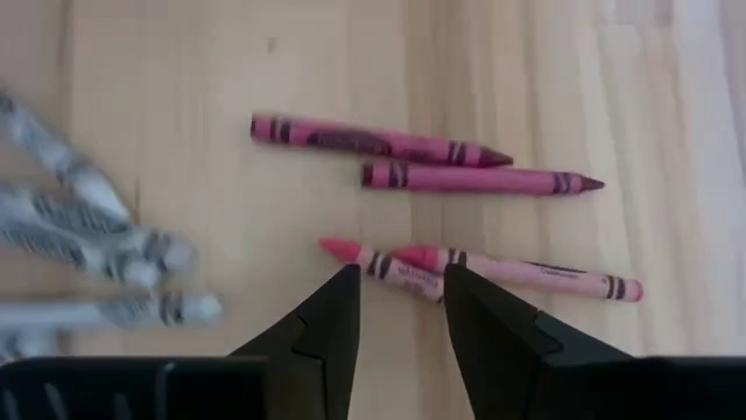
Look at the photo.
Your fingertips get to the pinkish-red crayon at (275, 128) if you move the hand 1.7 in left, 1.5 in up and 1.2 in forward.
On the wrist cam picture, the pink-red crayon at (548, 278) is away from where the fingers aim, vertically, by 0.5 in down.
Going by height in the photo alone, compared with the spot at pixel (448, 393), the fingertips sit higher.
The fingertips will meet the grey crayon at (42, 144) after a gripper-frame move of 4.3 in left, 1.4 in up and 0.7 in forward.
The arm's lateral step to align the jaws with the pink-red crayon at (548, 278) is 2.1 in right.
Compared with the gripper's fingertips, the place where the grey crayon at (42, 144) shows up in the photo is higher.
